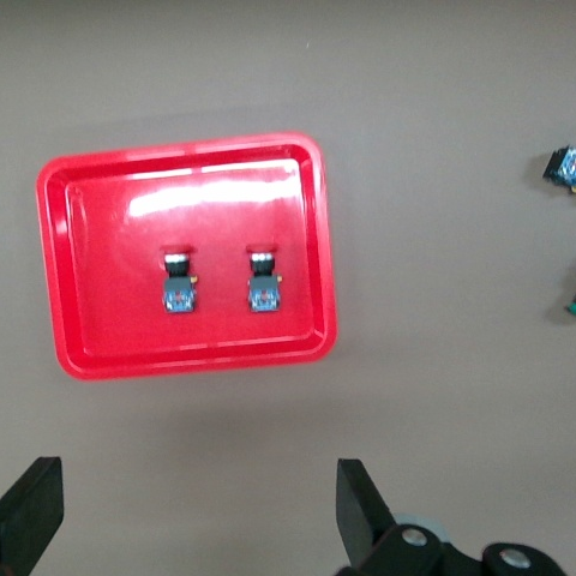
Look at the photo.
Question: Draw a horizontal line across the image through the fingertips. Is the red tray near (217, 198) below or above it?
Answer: above

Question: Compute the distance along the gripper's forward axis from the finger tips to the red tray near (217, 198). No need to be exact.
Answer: ~40 cm

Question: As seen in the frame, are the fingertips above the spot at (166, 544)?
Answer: yes

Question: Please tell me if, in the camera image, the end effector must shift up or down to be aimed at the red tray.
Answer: up

